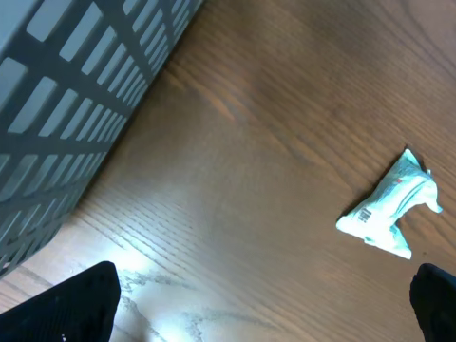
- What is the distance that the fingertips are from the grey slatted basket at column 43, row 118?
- 12.7 cm
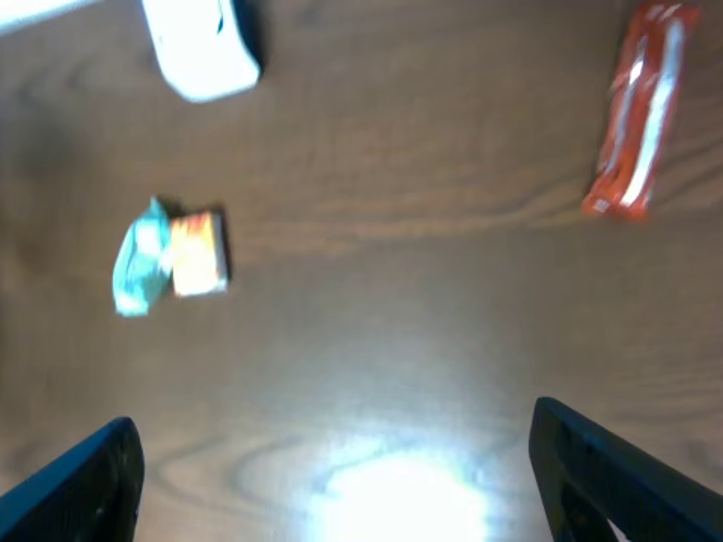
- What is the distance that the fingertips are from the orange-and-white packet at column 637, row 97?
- 41.5 cm
